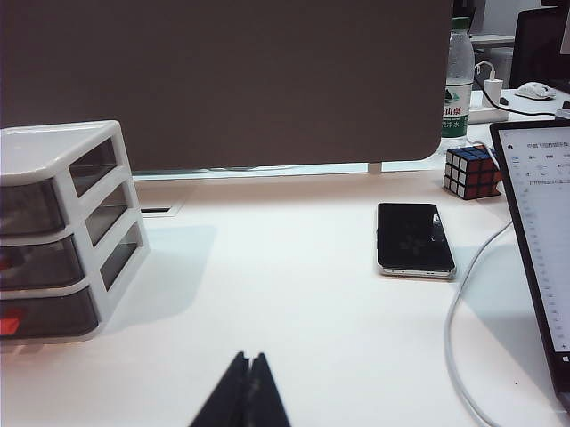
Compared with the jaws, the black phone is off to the right.
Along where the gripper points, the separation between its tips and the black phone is 12.5 inches.
